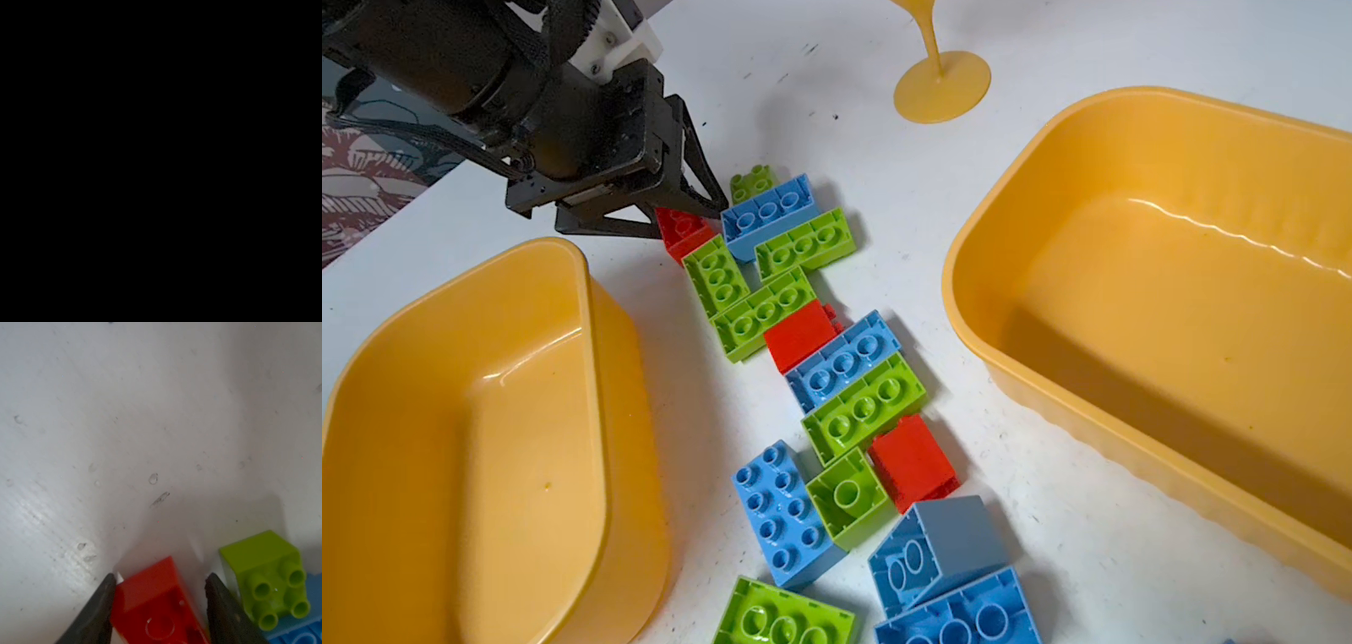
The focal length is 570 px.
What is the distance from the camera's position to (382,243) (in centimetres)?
61.3

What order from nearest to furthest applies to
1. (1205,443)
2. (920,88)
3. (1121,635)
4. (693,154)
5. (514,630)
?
(1121,635)
(1205,443)
(514,630)
(693,154)
(920,88)

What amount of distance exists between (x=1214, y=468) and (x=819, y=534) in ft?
0.592

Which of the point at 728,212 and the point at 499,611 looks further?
the point at 728,212

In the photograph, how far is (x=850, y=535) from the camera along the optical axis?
262 millimetres

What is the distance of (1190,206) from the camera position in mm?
285

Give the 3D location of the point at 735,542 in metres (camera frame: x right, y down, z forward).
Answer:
(-0.050, 0.108, 0.304)

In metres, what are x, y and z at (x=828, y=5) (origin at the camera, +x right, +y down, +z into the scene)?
(-0.001, -0.273, 0.561)

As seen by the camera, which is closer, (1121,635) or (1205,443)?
(1121,635)

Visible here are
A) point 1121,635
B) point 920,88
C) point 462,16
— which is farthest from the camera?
point 920,88

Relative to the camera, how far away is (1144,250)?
0.291 meters

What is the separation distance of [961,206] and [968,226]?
0.348ft

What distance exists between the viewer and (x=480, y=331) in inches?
16.56

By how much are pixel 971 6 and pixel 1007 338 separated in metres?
0.312

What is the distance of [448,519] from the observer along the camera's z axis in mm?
380

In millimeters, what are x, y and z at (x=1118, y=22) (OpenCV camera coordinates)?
(207, -206, 403)

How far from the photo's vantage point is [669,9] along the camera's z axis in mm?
666

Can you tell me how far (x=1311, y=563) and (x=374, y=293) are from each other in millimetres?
685

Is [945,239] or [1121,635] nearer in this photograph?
[1121,635]

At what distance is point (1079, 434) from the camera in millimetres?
238

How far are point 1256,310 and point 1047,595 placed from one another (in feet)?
0.543

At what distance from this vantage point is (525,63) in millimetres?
312

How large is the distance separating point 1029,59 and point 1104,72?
0.195ft
